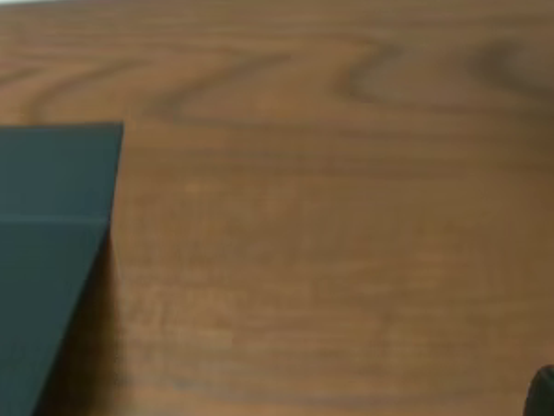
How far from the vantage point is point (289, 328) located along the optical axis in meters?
0.374

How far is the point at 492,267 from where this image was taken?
37.0 cm

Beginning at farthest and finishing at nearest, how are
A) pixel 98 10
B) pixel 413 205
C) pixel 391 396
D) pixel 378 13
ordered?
pixel 98 10
pixel 378 13
pixel 413 205
pixel 391 396

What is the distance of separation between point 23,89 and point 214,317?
0.797 feet

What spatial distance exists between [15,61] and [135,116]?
0.124 metres

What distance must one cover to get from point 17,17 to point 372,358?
15.39 inches

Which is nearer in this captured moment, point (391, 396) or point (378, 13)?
point (391, 396)

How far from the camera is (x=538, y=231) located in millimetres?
373

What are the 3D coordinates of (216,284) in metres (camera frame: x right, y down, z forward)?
(-0.040, 0.050, 0.389)

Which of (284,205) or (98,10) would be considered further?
(98,10)

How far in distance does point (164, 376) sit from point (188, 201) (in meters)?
0.117

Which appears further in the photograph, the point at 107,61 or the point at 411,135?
the point at 107,61

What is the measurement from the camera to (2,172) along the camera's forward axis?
0.434 meters

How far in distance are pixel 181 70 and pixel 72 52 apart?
96mm

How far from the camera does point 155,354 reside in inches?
14.94

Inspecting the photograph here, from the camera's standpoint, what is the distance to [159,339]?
0.382 metres

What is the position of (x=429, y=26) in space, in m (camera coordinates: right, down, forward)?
(0.106, -0.127, 0.427)

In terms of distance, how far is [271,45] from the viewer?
440mm

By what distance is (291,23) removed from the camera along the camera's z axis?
44.3 centimetres

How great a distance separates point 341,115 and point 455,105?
75 millimetres

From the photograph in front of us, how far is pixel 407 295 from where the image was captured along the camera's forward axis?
0.372 meters

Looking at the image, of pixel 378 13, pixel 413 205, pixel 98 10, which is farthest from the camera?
pixel 98 10

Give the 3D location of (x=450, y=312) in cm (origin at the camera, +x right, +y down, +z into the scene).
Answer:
(10.2, 6.2, 36.5)
